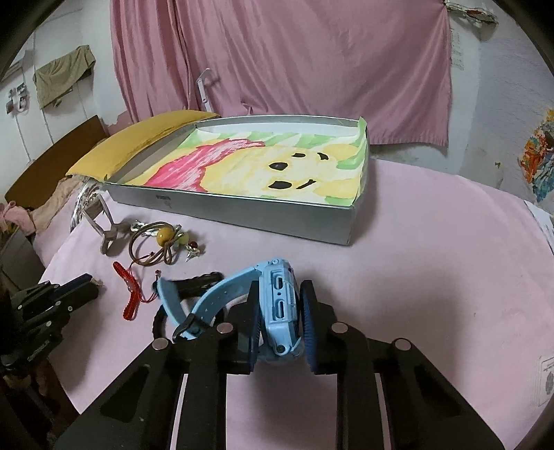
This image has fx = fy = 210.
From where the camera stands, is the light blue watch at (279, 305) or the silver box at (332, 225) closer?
The light blue watch

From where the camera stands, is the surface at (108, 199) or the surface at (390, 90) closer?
The surface at (108, 199)

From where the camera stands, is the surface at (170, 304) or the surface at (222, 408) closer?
The surface at (222, 408)

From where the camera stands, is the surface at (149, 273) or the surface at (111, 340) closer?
The surface at (111, 340)

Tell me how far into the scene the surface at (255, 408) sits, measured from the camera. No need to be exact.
9 centimeters

